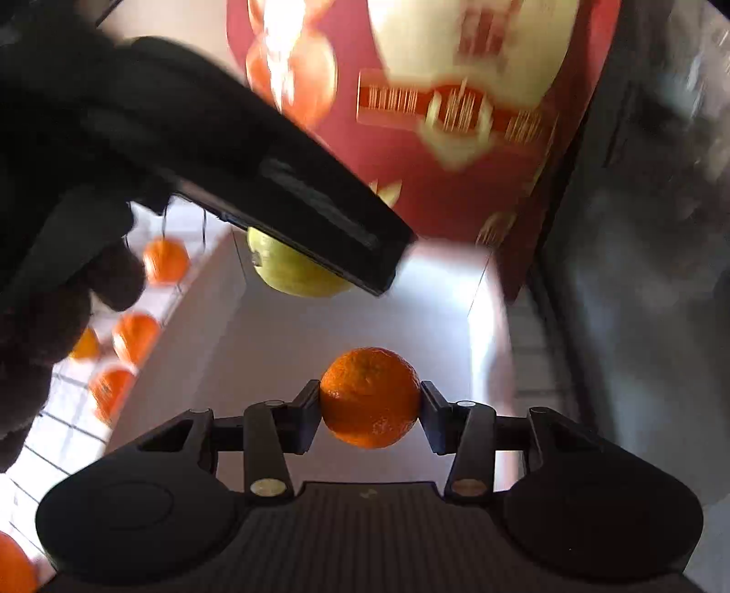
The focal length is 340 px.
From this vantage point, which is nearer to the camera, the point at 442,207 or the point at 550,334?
the point at 442,207

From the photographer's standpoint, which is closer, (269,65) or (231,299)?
(269,65)

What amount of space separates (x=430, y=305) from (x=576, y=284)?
0.380ft

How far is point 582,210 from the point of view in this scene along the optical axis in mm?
211

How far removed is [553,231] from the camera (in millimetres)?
248

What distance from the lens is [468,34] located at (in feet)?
0.428

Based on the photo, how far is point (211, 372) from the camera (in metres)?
0.221

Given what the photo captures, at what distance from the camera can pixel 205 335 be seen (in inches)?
8.46

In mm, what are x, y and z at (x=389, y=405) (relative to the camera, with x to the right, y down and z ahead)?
(7, 32, 108)

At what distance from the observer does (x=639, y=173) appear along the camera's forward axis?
0.652ft

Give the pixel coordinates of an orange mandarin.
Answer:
[369, 397]

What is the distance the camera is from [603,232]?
0.187 metres

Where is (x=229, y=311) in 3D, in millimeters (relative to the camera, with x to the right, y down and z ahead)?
(-108, 4, 250)

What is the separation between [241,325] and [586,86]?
29.4cm

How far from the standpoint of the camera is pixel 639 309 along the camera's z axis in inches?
5.68

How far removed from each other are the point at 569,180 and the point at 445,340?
161 mm

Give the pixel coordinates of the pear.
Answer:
(292,274)

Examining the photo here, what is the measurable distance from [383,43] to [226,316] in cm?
21.6

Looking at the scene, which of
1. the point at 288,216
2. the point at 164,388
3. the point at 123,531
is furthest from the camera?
the point at 164,388
